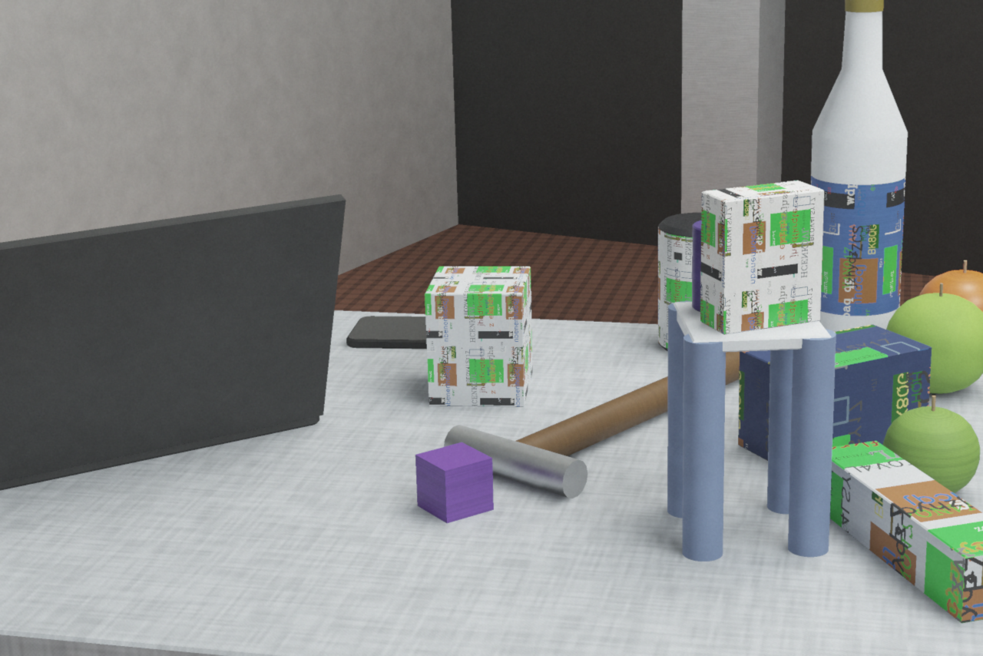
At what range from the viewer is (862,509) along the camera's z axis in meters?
1.06

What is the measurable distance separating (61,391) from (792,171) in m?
3.85

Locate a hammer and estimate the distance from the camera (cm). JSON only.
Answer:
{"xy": [571, 437], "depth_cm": 121.0}

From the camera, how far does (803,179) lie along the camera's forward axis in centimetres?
480.1

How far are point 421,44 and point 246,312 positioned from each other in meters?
3.98

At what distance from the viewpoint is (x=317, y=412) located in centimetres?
129.7

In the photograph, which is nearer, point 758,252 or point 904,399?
point 758,252

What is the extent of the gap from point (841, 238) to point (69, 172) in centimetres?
279.2

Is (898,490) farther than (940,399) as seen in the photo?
No

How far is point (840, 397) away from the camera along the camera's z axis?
46.59 inches

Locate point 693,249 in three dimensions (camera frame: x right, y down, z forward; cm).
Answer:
(12.6, -4.9, 106.5)

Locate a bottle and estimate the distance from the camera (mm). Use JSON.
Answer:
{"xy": [860, 181], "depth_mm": 1367}

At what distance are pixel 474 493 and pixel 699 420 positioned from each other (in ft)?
0.58

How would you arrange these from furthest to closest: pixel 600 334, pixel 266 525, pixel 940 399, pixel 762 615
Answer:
pixel 600 334 → pixel 940 399 → pixel 266 525 → pixel 762 615

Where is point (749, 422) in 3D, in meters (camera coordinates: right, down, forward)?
(0.184, 0.067, 1.219)

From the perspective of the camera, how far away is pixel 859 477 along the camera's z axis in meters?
1.06

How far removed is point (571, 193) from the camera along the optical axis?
5183 millimetres

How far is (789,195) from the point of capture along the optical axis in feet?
3.32

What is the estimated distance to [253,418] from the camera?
4.161 ft
